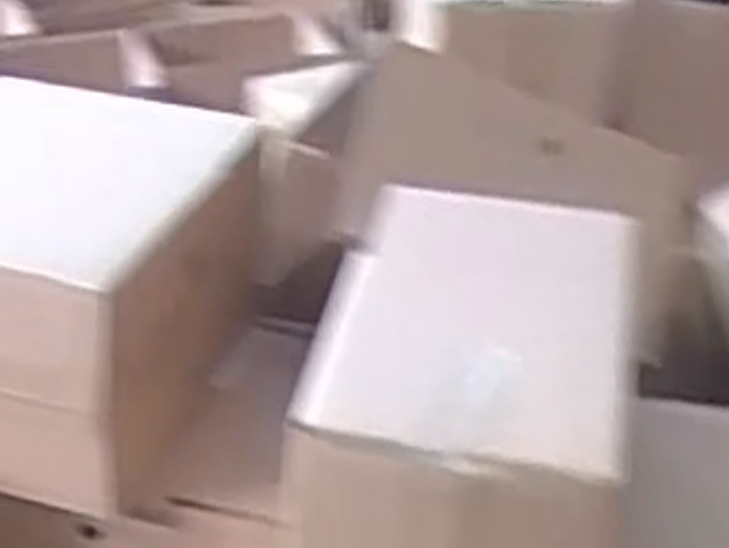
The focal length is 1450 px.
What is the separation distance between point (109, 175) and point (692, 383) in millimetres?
466

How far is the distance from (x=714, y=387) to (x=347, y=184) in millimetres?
342

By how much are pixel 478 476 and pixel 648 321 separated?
0.52 meters

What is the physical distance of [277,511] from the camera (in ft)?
2.79

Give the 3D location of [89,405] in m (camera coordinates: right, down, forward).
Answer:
(-0.154, 0.074, 0.808)

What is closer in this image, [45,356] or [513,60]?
[45,356]

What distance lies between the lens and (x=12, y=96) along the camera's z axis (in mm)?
1091

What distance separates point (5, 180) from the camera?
1.16 metres

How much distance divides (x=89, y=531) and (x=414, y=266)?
0.894 feet

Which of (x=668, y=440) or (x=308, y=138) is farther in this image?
(x=308, y=138)

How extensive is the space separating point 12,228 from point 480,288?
0.52 m

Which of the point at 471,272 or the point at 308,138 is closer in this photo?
the point at 471,272

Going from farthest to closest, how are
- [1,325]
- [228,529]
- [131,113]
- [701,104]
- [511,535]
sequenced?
[701,104] → [131,113] → [228,529] → [1,325] → [511,535]

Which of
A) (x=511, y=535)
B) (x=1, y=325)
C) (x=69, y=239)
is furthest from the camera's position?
(x=69, y=239)

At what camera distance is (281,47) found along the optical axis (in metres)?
1.66

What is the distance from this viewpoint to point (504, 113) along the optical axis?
107.3 cm

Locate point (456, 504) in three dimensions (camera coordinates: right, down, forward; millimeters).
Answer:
(44, 111, 702)

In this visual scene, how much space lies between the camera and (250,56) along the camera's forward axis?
5.387ft

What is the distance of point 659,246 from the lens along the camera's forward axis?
47.01 inches

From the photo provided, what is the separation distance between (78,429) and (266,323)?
0.27 meters

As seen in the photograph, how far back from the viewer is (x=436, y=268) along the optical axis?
0.83m

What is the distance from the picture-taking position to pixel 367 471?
2.348ft

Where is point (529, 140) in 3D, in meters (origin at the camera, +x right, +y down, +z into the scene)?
(0.119, -0.097, 1.065)
